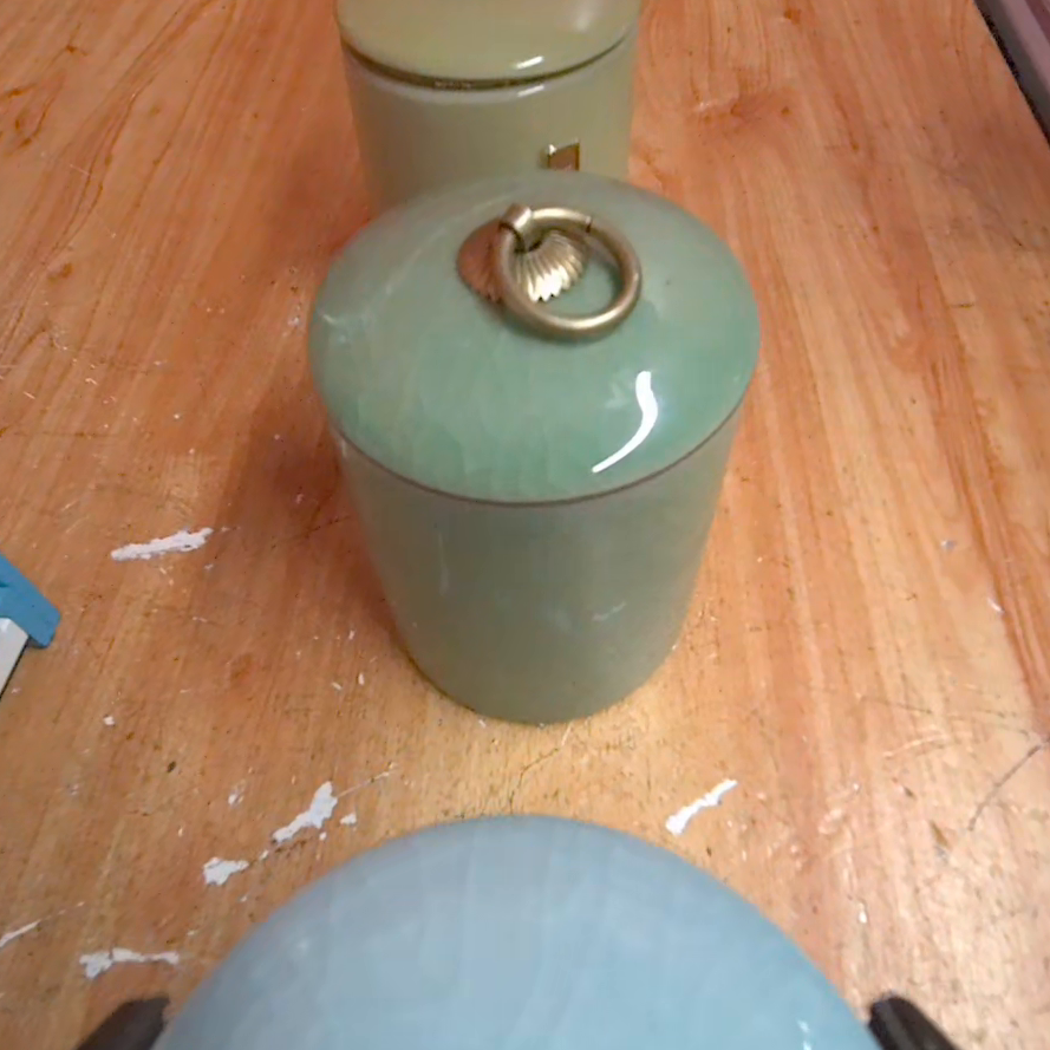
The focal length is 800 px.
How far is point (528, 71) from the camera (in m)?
0.188
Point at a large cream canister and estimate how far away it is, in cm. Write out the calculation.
Location: (483, 12)
Edge pixels: (345, 62), (636, 25)
Size in pixels = sqrt((636 - 345)^2 + (62 - 25)^2) = 293 px
Physical size ≈ 7.3 cm
Depth = focal length * physical size / size in pixels = 800 * 7.3 / 293 = 19.9 cm
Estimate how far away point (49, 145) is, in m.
0.337
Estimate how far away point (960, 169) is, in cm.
30.3
